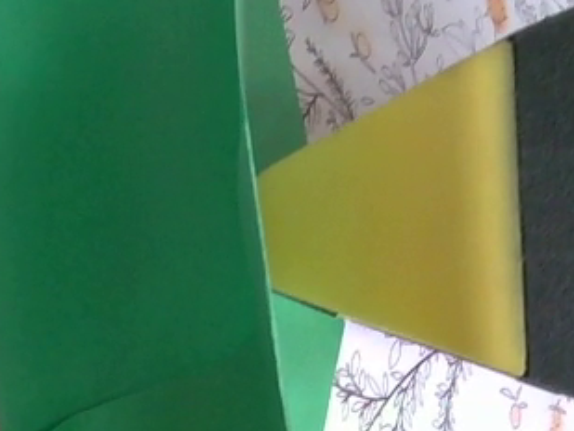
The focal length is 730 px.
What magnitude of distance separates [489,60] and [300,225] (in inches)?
1.18

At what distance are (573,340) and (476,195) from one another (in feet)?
0.058

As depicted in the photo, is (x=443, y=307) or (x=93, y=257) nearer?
(x=443, y=307)

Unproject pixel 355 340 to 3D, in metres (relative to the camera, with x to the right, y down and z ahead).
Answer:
(0.017, 0.031, 0.177)

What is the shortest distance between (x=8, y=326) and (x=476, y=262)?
2.58 inches

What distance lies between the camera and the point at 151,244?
0.113 metres

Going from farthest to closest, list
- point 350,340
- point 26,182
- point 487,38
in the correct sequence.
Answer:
point 487,38 > point 350,340 > point 26,182

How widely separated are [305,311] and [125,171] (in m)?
0.059

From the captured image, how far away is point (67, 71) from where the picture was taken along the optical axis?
0.373ft

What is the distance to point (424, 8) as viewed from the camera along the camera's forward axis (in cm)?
24.2

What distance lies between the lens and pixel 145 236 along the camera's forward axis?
11.3cm

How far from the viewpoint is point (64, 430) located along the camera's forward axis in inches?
4.12

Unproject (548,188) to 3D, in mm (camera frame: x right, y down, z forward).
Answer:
(27, -3, 78)

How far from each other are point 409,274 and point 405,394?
0.382 ft

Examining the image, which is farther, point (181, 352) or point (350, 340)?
point (350, 340)

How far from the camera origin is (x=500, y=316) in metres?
0.077

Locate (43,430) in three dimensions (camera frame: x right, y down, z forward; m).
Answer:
(-0.036, 0.032, 0.103)

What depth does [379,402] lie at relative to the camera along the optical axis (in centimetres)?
18.0

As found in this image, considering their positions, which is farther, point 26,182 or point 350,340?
point 350,340

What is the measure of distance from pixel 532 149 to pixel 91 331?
0.068m

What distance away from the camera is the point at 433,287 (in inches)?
3.20

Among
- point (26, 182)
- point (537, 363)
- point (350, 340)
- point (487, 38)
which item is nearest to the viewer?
point (537, 363)

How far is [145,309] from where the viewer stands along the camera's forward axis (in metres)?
0.111
